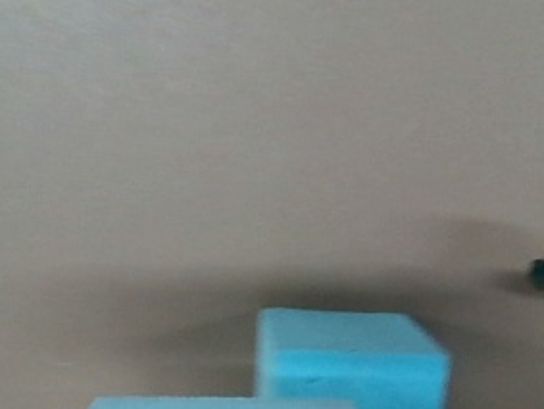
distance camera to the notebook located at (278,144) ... notebook not visible
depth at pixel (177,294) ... 11.5 inches
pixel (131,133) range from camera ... 11.2 inches
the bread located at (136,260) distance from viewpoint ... not in view
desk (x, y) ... (29,104)
